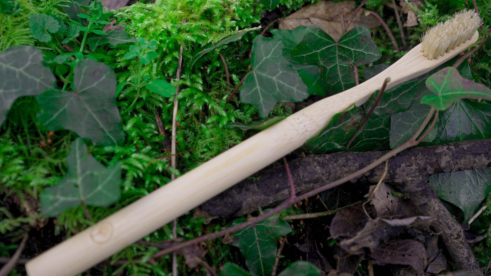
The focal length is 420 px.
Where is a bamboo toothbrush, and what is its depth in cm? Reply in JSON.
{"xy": [242, 159], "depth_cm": 13.8}
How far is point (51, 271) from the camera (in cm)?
12.1
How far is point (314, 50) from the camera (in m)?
0.167
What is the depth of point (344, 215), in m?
0.156
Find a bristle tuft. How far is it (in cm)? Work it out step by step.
Pixel: (450, 34)
Endpoints: (422, 52), (478, 14)
Size in the image = √((478 − 422)² + (52 − 14)²) = 68 px
Real size ≈ 2.6 cm
Depth = focal length × real size / size in the image = 420 × 2.6 / 68 = 16.1 cm
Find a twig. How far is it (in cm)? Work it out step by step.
Pixel: (307, 194)
Endpoints: (154, 257), (432, 125)
Size in the image = √((432 − 154)² + (257 − 125)²) = 308 px
Real size ≈ 10.6 cm
Depth = focal length × real size / size in the image = 420 × 10.6 / 308 = 14.5 cm
